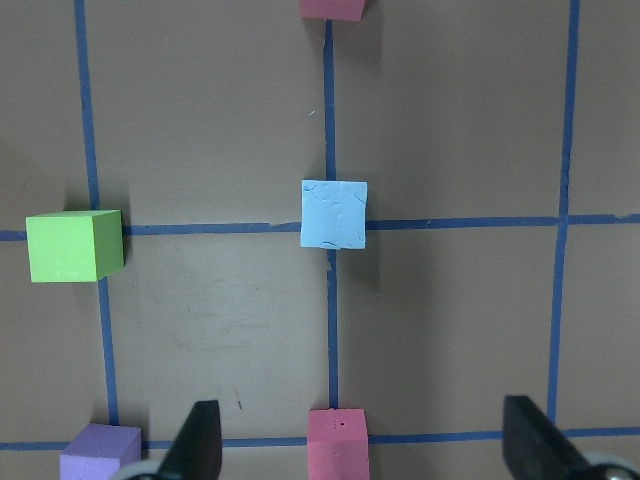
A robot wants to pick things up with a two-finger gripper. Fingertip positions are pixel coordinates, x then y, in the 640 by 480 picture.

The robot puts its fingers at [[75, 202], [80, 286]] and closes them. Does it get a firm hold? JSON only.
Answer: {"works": true}

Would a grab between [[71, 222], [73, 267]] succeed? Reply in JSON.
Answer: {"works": false, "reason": "too_narrow"}

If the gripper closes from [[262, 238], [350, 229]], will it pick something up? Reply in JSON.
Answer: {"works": false, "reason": "finger_hits_object"}

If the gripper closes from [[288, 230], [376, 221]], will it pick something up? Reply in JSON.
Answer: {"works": true}

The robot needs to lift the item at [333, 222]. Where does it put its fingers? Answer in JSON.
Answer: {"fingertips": [[292, 211], [373, 214]]}

